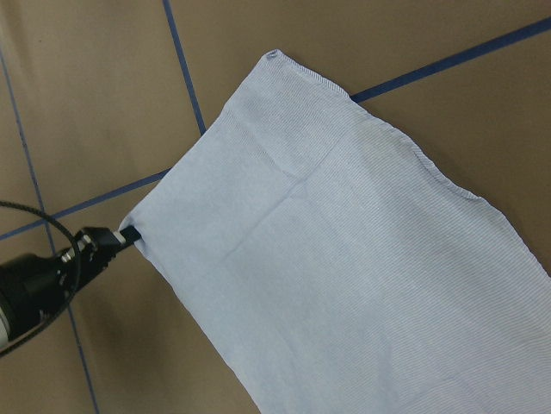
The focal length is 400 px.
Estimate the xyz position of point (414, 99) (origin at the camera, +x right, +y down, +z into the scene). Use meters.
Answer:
(0.136, -0.104, 0.392)

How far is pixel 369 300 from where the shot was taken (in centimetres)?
42.3

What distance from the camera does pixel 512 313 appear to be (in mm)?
361

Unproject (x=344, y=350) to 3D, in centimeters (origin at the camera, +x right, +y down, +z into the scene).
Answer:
(7.6, 16.1, 44.3)

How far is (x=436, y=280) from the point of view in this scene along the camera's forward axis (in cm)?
39.0

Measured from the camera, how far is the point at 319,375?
462 mm

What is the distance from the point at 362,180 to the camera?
414mm

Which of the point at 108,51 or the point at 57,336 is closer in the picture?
the point at 108,51

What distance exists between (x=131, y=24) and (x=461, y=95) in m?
0.445

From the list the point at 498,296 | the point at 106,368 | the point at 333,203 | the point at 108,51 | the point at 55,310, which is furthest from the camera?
the point at 106,368

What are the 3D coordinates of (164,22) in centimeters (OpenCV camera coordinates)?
(-14.9, -24.2, 52.8)

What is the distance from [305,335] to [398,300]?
0.402 ft

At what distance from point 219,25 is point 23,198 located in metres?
0.520

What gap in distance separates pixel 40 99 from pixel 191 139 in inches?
13.31

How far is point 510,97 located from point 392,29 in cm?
12.9

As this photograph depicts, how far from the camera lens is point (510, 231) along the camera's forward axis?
0.358m

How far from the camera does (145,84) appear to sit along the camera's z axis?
1.832ft

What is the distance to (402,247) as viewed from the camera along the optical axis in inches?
15.78

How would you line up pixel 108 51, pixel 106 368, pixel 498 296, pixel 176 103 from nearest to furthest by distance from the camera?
pixel 498 296, pixel 176 103, pixel 108 51, pixel 106 368

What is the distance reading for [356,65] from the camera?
16.28 inches

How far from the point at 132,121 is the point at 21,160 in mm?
298

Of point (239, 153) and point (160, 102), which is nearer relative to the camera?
point (239, 153)
